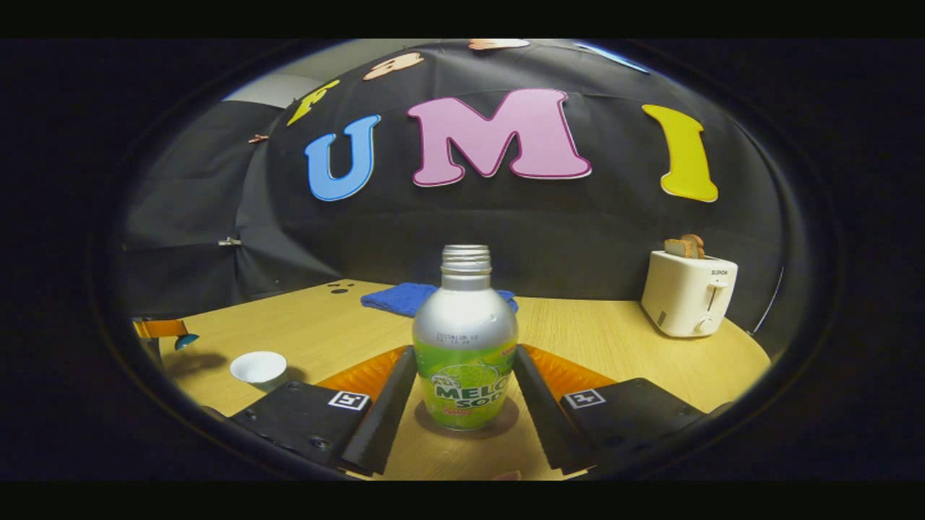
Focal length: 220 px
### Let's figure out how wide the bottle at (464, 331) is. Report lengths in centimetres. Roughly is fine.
6 centimetres

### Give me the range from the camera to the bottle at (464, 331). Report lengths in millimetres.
108 millimetres

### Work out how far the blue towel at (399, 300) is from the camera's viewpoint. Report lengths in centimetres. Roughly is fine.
44 centimetres

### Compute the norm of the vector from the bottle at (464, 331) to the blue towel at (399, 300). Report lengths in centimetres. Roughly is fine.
36 centimetres

